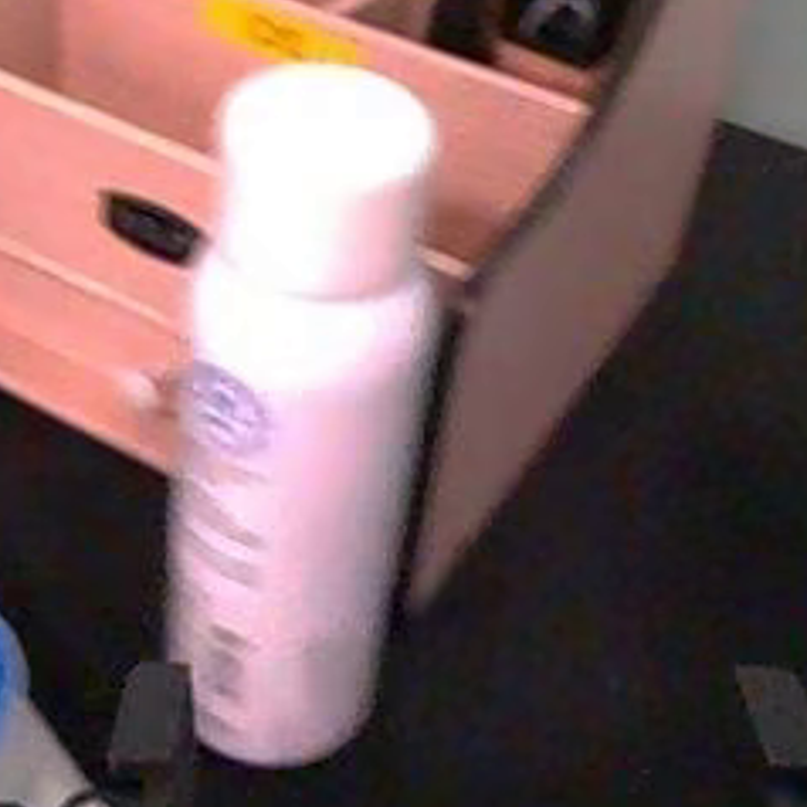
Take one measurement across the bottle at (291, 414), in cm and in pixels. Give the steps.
Actual size ≈ 4.4 cm
Opposite edges: (181, 398), (423, 433)
Size in pixels = √((423 − 181)² + (433 − 398)²) = 245 px
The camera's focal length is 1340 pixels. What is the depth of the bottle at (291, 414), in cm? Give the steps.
Depth = focal length × actual size ÷ size in pixels = 1340 × 4.4 ÷ 245 = 24.1 cm
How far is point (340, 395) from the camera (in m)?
0.22
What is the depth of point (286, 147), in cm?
20.4
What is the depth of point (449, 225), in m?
0.34
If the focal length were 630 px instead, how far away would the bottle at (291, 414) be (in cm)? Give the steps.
Depth = focal length × actual size ÷ size in pixels = 630 × 4.4 ÷ 245 = 11.3 cm
